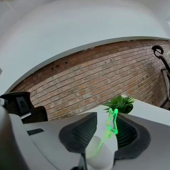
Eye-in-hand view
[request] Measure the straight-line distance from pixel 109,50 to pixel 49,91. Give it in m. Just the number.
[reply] 0.944
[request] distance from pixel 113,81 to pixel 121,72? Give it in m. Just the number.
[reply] 0.171
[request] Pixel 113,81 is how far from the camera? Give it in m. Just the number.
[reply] 0.714
